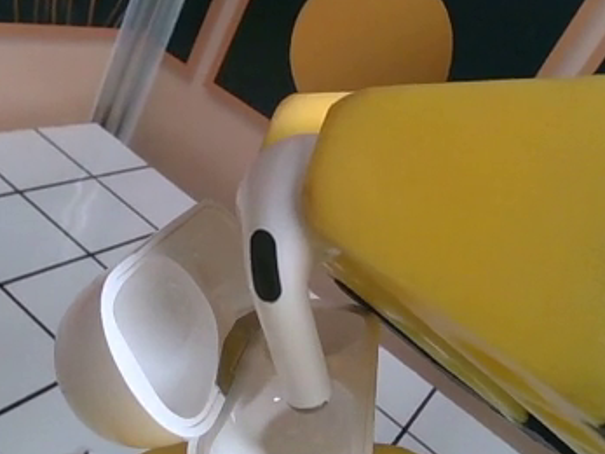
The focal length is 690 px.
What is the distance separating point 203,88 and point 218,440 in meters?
0.768

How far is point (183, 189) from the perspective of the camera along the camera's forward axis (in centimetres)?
85.2

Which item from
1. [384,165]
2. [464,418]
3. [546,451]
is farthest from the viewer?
[546,451]

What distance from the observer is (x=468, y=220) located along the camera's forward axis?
0.067 m

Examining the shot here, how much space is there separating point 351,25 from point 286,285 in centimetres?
68.4

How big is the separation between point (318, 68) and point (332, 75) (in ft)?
0.059

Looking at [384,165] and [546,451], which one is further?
[546,451]

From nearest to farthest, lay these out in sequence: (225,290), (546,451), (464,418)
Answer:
(225,290)
(464,418)
(546,451)

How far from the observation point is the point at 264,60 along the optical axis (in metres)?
0.773

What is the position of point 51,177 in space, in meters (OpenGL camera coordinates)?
(-0.252, 0.050, -0.678)

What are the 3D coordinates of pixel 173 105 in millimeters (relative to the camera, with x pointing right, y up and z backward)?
(-159, 148, -837)

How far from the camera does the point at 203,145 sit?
2.725 feet

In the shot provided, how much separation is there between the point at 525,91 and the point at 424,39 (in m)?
0.659

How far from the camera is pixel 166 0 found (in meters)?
0.792

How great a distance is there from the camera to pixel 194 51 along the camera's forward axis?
2.657ft

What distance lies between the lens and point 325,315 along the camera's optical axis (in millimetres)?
112

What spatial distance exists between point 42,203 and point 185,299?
586 millimetres

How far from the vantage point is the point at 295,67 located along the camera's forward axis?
0.759 metres

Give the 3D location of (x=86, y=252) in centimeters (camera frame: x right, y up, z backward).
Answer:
(-19.3, -2.2, -60.3)

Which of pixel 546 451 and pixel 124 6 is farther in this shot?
pixel 124 6

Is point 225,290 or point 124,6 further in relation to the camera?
point 124,6

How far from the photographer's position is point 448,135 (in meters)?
0.068

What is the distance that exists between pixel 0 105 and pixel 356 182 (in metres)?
0.727
